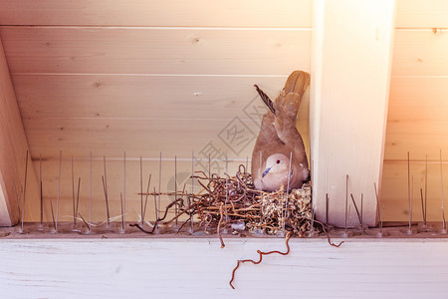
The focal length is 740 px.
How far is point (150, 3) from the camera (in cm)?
145.9
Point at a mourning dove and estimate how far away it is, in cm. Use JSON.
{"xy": [281, 140], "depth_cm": 149.3}
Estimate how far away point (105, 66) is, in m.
1.553
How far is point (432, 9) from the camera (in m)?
1.413
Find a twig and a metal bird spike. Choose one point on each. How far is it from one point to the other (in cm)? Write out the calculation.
Twig: pixel (261, 257), depth ≈ 135.8 cm
Metal bird spike: pixel (24, 191), depth ≈ 148.7 cm
Difference across the image ≈ 48.3 cm
Depth difference = 148.7 - 135.8 = 12.9 cm
Distance = sqrt(difference across the image^2 + depth difference^2) = sqrt(48.3^2 + 12.9^2) = 50.0 cm
